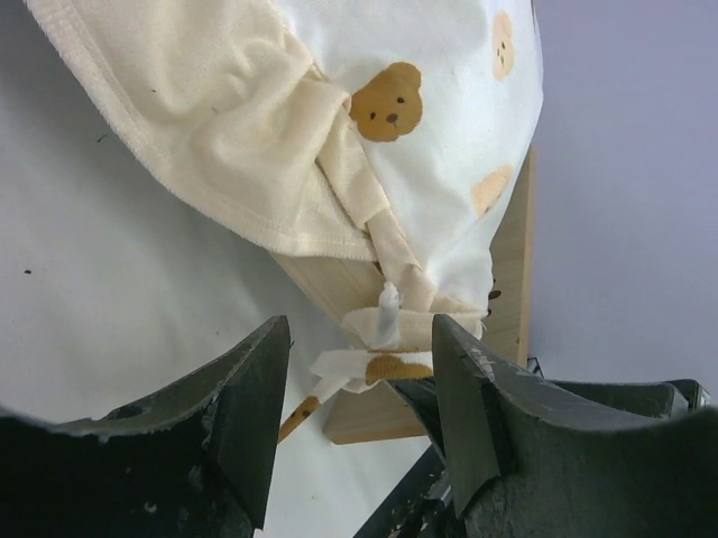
Of the spot at (436, 386) and the spot at (226, 107), the more distant from the viewpoint is the spot at (226, 107).
distance from the spot at (226, 107) to the spot at (233, 311) is roughly 15.2 cm
The spot at (232, 314) appears at a camera distance of 29.2 cm.
The camera is separated from the spot at (16, 284) by 20.4 cm.
In the comparison between the spot at (436, 270) and the spot at (233, 311), the closer to the camera is the spot at (436, 270).
